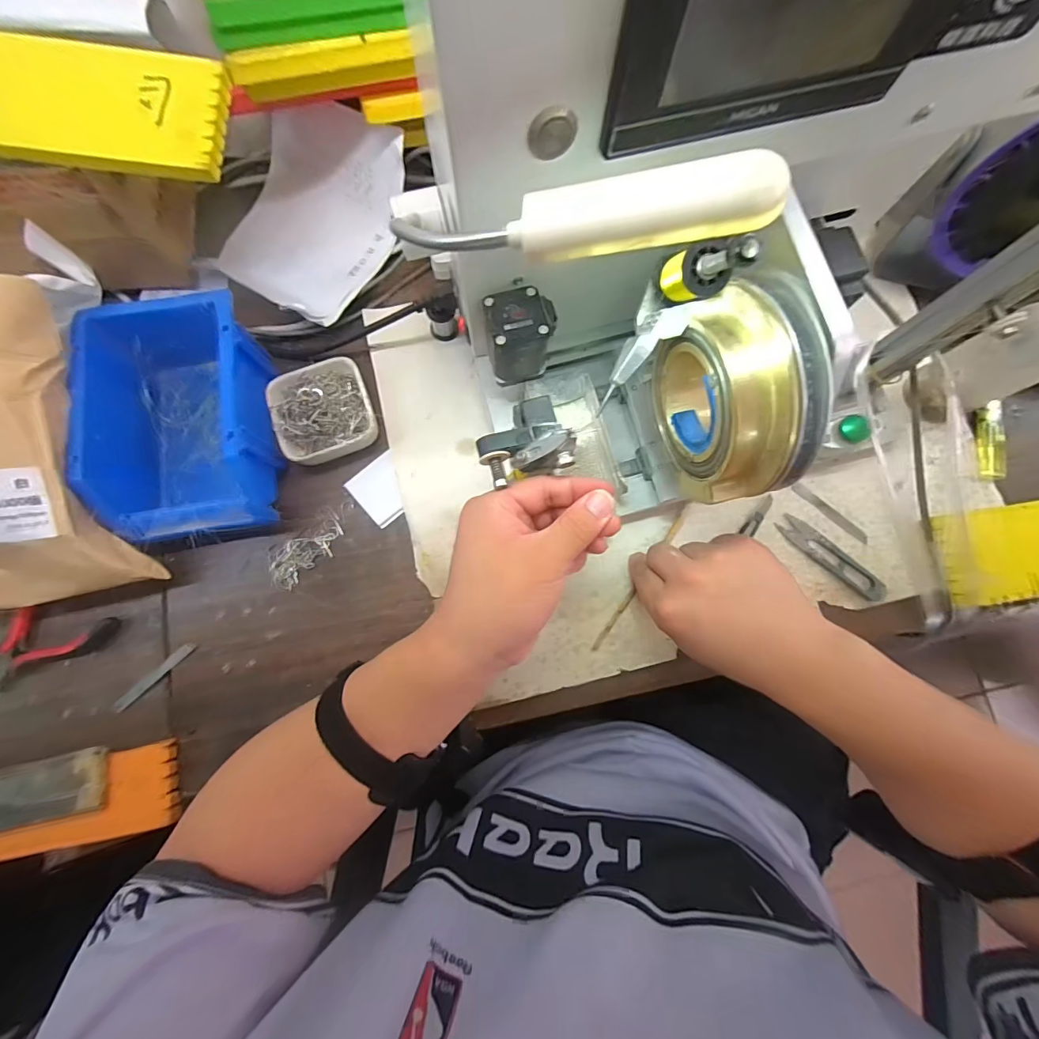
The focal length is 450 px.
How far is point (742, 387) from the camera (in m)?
0.231
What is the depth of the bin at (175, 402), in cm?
37.8
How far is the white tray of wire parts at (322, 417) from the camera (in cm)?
39.7
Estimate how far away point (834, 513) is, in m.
0.402
